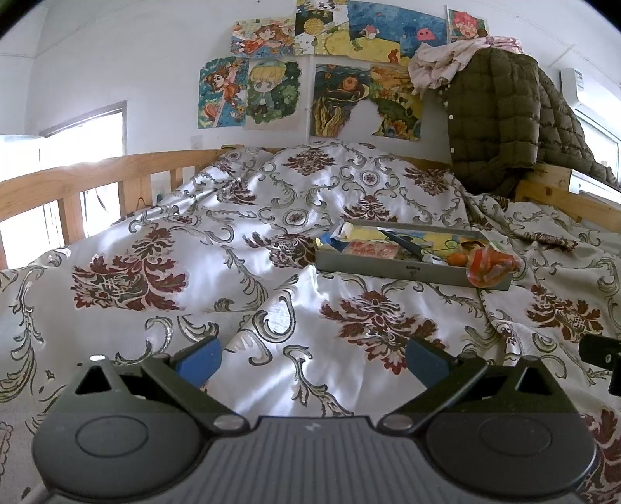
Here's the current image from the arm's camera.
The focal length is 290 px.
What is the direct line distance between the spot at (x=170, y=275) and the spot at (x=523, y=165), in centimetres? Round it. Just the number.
95
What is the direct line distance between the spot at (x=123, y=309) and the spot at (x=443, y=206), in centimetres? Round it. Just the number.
83
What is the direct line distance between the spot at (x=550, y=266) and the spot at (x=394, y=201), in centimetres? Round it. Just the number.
47
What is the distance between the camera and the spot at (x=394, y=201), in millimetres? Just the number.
793
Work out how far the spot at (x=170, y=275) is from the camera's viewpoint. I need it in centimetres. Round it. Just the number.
32
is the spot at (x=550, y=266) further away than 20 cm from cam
yes
